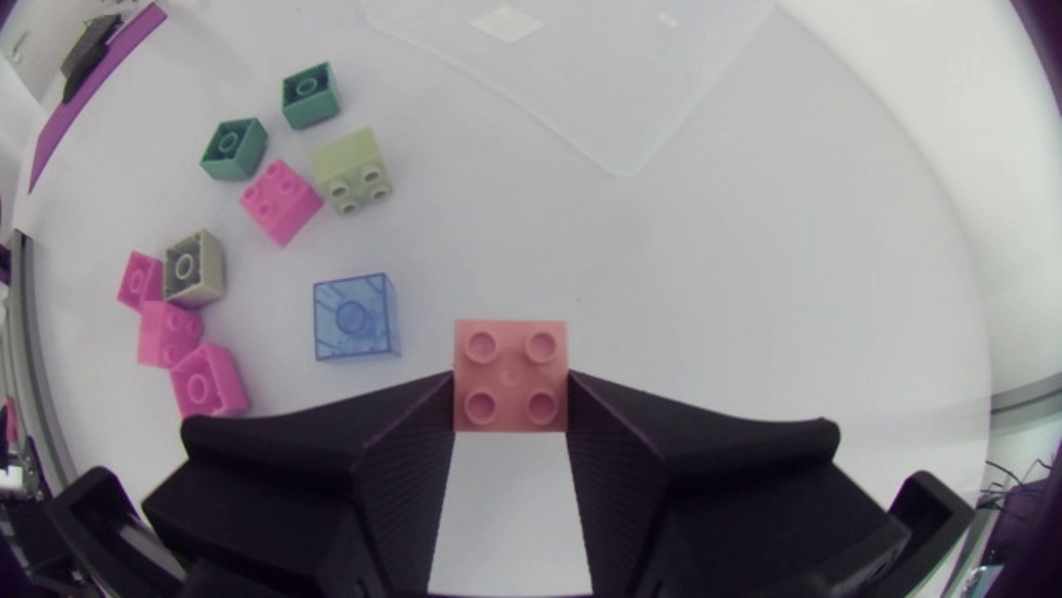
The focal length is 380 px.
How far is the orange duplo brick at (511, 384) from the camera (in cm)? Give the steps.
Real span ≈ 3.0 cm
Edges: (511, 321), (511, 431)
Span in pixels = 431 - 321 = 110 px
Distance = focal length · real span / span in pixels = 380 · 3.0 / 110 = 10.4 cm
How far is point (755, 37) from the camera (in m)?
0.271
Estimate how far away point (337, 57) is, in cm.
20.9
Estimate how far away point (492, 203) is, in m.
0.178
